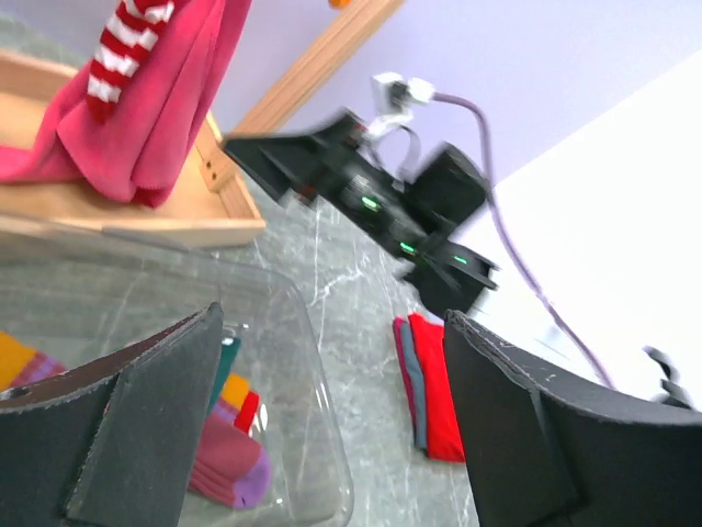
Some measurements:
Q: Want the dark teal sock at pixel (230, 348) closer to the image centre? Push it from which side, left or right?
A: left
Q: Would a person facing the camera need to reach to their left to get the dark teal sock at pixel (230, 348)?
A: no
